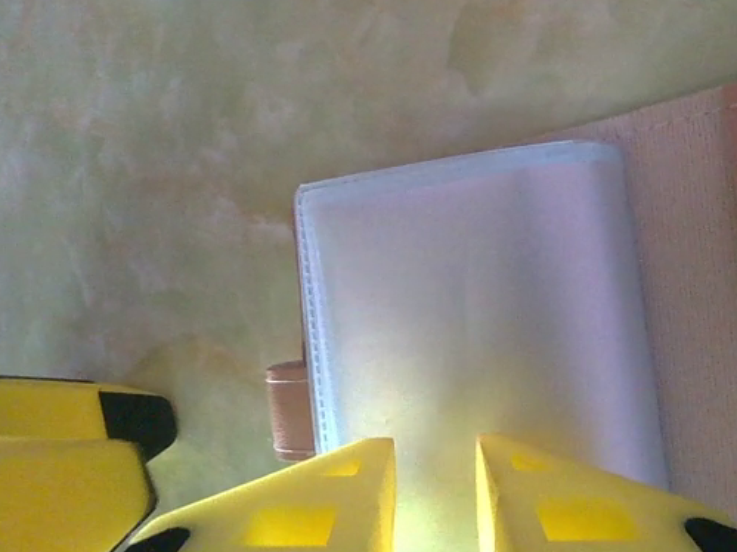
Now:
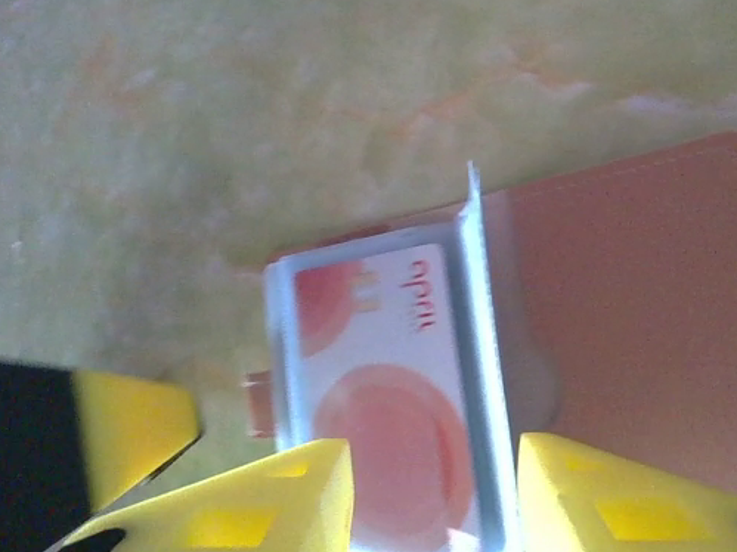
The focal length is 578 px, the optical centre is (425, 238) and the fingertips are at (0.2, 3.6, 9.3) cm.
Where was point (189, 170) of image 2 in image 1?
[186, 83]
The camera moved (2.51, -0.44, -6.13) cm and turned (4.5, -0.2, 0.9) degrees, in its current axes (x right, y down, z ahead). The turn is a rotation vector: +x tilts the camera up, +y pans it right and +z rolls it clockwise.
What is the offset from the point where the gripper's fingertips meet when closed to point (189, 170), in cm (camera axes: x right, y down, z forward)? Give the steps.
Same point in image 1: (186, 83)
Lens distortion: small
Without the rotation = (186, 83) rotated by (-4.5, 0.2, -0.9) degrees = (190, 135)
Disparity in y = 135 - 170 = -35 px
Pixels from centre = 135 - 238 = -103 px
Depth = (focal length * move down - pixels from centre * move ahead) / disparity = (578 * (-0.44) - (-103) * (-6.13)) / (-35) = (-254.32 - 631.39) / (-35) = -885.71 / (-35) = 25.3 cm
Right of the camera = (x - centre x) * depth / focal length = (189 - 425) * 25.3 / 578 = -10.3 cm
Down from the camera = (y - centre y) * depth / focal length = (170 - 238) * 25.3 / 578 = -3.0 cm
From the fingertips = (right, down, depth) - fingertips = (-10.3, -3.0, 25.3) - (0.2, 3.6, 9.3) = (-10.5, -6.6, 16.0) cm
Is that point where the fingertips would close? no
